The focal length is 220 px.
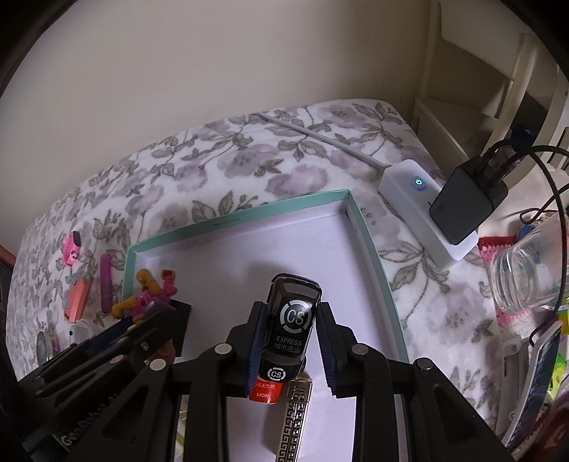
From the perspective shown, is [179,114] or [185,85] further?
[179,114]

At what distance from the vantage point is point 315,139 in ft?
0.86

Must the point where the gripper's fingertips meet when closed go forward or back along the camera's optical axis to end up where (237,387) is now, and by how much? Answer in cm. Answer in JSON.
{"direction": "back", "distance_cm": 6.4}

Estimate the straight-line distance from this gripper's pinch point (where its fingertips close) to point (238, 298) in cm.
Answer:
7.0

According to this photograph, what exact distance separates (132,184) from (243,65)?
0.862ft

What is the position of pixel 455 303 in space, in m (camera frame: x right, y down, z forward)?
(0.157, 0.050, 0.158)

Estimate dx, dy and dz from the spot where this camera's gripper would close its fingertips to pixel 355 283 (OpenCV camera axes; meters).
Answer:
(0.055, -0.009, 0.049)

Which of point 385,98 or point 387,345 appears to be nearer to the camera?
point 387,345

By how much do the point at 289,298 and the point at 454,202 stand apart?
5.54 inches

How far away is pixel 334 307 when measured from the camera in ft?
0.56

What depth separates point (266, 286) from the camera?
18.5cm

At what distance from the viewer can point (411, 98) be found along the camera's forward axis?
1.016ft

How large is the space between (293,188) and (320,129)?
0.12 m

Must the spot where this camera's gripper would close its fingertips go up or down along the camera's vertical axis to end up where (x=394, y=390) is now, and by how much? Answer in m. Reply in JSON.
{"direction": "down", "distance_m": 0.017}

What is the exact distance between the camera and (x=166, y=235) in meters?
0.19

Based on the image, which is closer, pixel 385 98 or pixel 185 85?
pixel 185 85

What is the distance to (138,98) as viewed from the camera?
248 mm

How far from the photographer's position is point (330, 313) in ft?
0.36

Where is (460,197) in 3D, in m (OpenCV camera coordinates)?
(0.126, -0.039, 0.120)

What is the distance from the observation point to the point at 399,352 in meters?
0.13

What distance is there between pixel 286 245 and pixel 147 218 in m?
0.19

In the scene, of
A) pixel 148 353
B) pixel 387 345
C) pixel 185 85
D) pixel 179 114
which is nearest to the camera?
pixel 148 353

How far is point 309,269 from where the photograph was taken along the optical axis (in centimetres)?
18.8

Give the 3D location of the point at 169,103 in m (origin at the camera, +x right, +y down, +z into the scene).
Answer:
(-0.210, -0.258, 0.278)

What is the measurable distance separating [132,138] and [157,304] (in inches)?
15.10

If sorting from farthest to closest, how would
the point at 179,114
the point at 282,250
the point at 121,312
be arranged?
the point at 179,114
the point at 282,250
the point at 121,312

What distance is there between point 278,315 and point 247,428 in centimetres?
11.6
